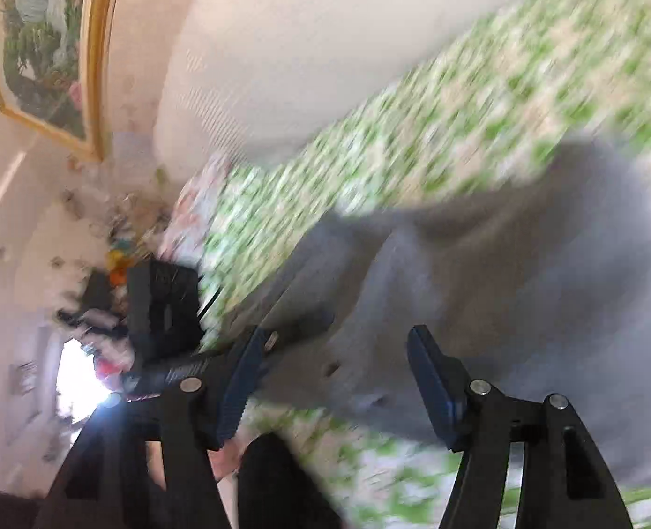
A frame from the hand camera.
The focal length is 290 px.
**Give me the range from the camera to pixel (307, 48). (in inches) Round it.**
Its depth is about 16 in.

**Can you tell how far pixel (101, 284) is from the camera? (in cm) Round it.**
Approximately 208 cm.

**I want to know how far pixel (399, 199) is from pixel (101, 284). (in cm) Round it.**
approx 282 cm

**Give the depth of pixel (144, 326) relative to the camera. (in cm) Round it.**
The camera is 16 cm from pixel (144, 326).

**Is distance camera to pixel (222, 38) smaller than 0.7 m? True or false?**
true

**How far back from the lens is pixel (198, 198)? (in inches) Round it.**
Pixel (198, 198) sits about 23 in away.

